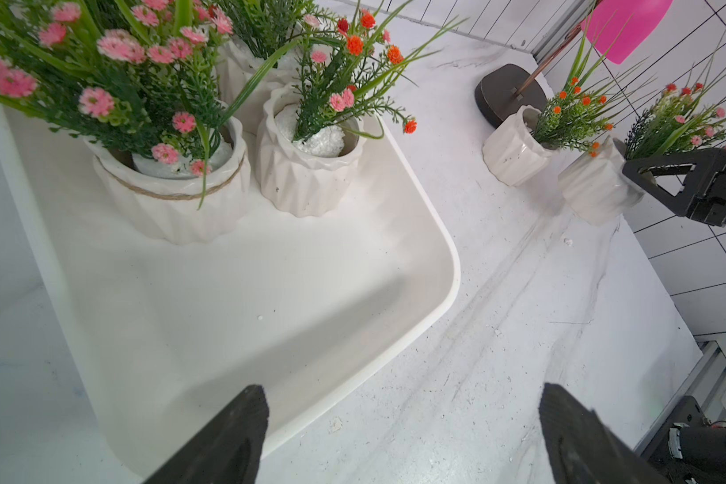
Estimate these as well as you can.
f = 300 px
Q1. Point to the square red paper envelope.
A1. Not in this picture

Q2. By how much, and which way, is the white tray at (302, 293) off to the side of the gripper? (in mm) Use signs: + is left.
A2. +86

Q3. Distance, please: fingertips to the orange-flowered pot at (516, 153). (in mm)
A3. 405

